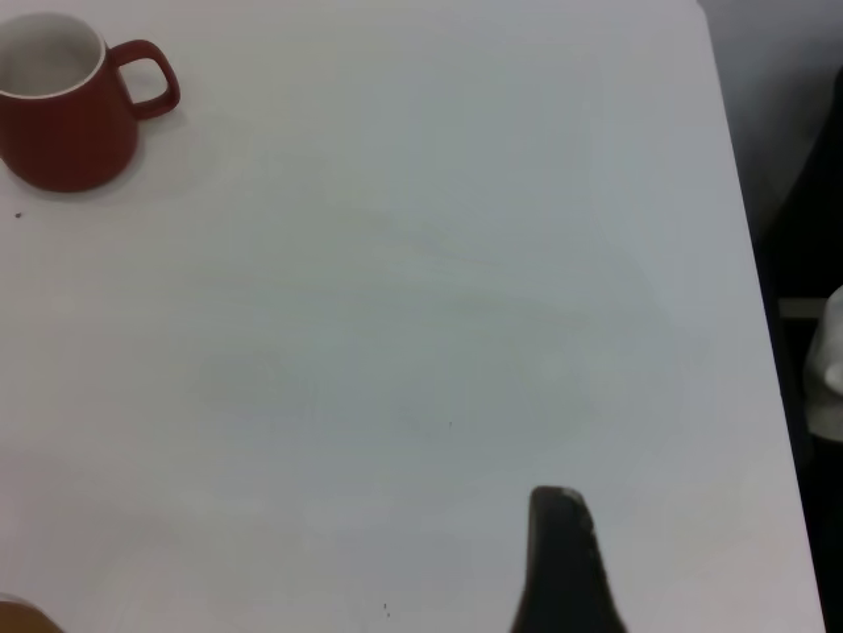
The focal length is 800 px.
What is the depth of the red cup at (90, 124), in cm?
51.4
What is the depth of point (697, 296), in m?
0.554
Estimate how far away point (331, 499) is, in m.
0.466
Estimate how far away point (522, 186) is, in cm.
59.0
